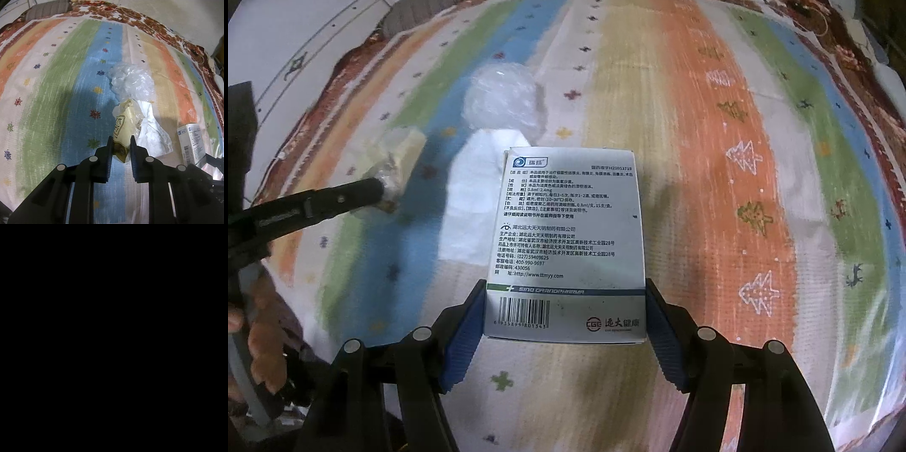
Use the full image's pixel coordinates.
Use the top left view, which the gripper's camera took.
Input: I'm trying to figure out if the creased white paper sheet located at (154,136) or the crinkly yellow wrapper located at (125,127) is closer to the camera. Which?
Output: The crinkly yellow wrapper, I think.
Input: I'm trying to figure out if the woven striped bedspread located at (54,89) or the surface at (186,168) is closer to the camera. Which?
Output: The surface at (186,168), I think.
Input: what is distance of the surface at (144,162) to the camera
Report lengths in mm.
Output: 71 millimeters.
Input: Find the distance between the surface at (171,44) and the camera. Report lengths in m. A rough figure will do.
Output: Estimated at 0.59 meters.
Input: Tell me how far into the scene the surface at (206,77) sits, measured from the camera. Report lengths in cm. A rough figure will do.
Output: Roughly 59 centimeters.
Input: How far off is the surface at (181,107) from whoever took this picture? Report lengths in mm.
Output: Maybe 302 millimeters.
